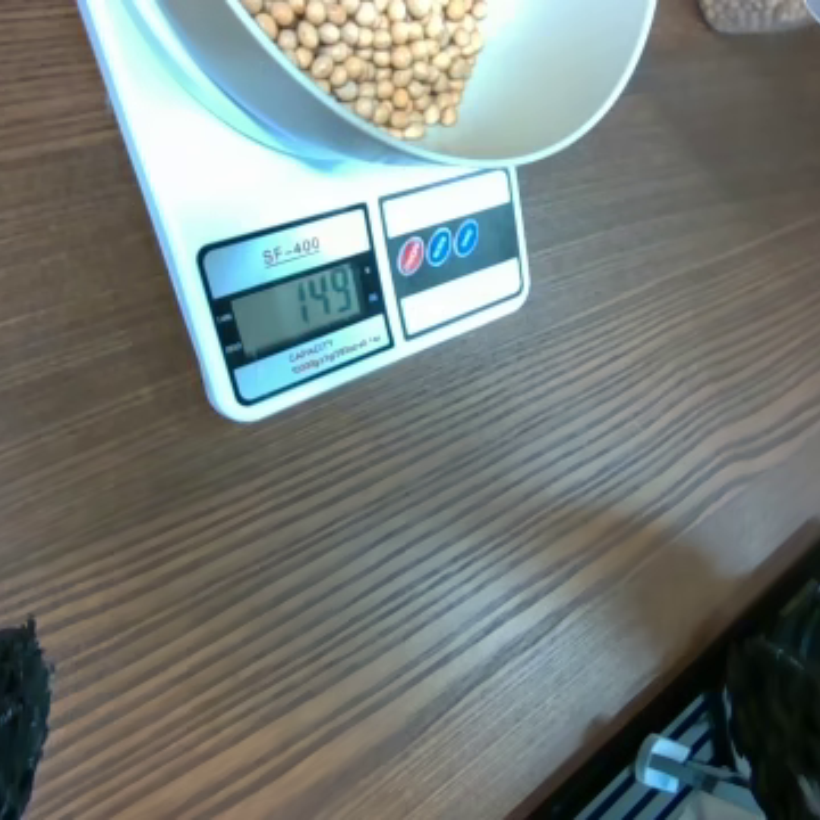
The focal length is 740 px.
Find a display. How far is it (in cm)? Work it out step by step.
Pixel: (306, 306)
Edges: (290, 281), (310, 334)
Span in the image = √((310 − 290)² + (334 − 281)²) = 57 px
Actual span ≈ 2.0 cm
Distance from the camera = focal length × actual span ÷ span in the image = 740 × 2.0 ÷ 57 = 26.0 cm
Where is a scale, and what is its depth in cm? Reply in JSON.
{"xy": [347, 260], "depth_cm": 26.7}
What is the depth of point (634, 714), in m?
0.42
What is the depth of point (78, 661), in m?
0.24
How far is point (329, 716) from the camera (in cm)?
30.0
